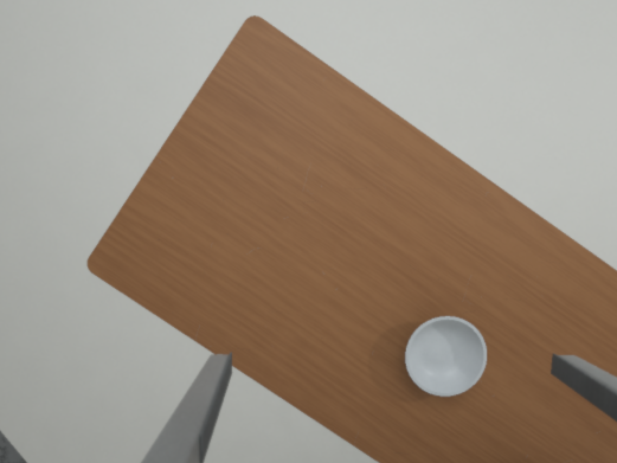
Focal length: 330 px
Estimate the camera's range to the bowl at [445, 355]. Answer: 34.3 cm.
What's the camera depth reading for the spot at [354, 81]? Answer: 31.9 cm.
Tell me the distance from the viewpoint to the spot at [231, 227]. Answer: 32.4 cm.
